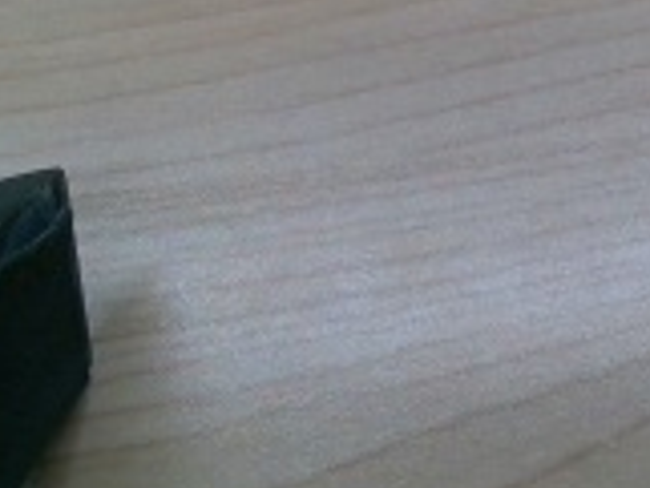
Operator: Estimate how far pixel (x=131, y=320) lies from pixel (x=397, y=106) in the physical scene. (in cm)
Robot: 4.0 cm
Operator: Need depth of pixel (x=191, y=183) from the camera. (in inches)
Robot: 4.2 in
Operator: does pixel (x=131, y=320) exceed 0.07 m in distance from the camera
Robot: yes
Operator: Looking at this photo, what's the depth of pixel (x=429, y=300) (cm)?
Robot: 9.9 cm
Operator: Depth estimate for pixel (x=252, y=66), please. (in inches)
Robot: 4.4 in
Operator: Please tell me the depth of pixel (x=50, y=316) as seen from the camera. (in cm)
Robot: 8.2 cm
